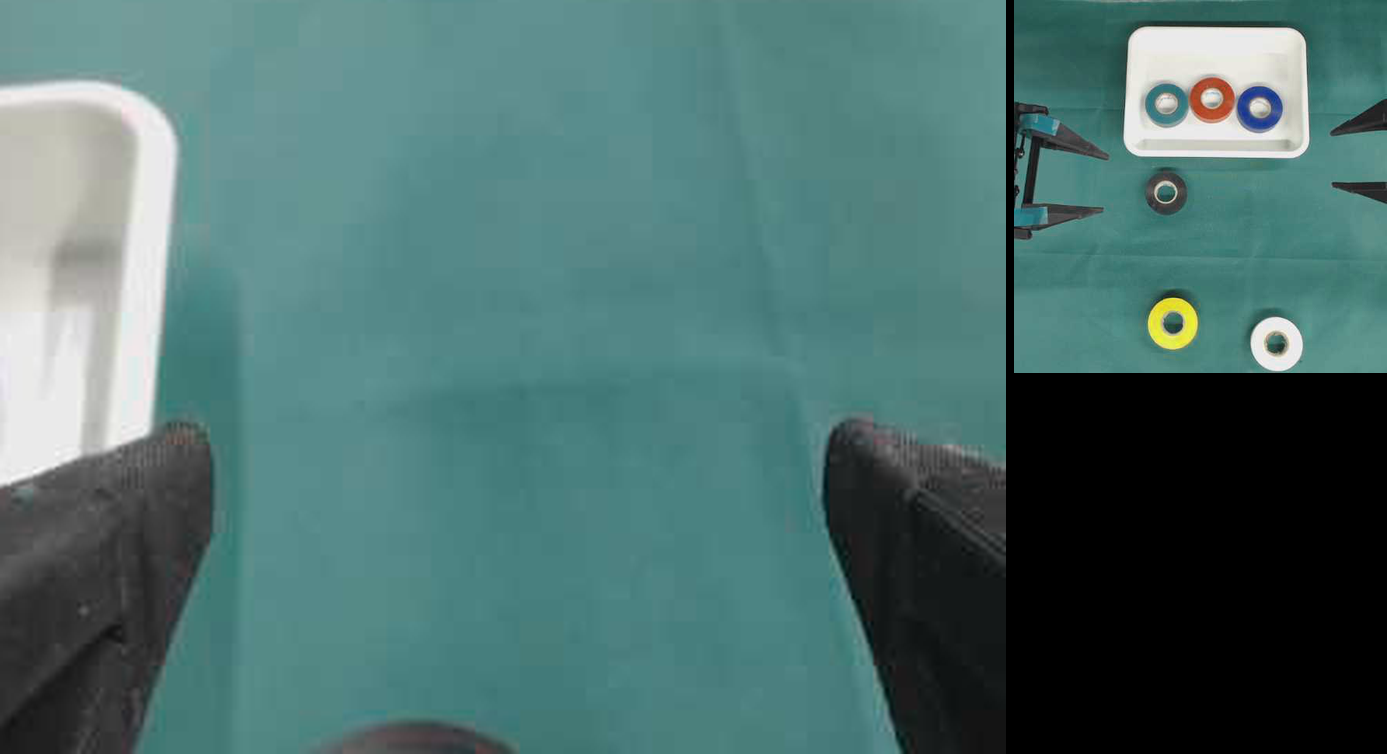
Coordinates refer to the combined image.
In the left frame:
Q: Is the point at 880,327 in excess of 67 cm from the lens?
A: no
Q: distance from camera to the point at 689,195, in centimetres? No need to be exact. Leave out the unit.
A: 50
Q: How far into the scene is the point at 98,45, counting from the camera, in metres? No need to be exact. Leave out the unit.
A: 0.56
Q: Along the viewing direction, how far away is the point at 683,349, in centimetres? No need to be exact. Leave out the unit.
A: 46
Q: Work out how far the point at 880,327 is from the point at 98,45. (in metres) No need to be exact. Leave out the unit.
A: 0.26
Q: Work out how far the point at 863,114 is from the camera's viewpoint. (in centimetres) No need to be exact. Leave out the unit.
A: 51
